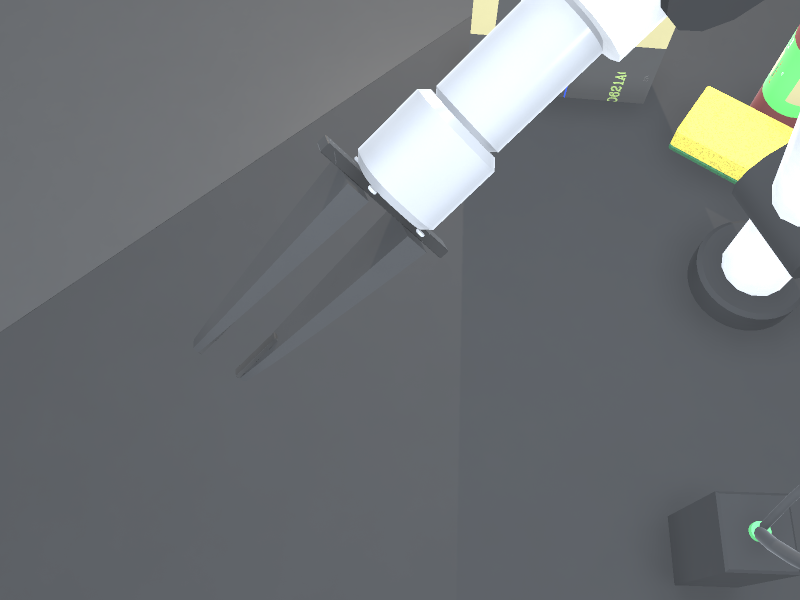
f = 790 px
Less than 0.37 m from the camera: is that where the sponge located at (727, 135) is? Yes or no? No.
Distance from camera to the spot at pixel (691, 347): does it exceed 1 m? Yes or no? No.
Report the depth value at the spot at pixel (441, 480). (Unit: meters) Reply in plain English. The estimated depth of the spot at pixel (441, 480) from the camera is 0.69 m.
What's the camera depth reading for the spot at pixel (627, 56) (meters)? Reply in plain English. Measured from the camera, the spot at pixel (627, 56) is 0.78 m away.
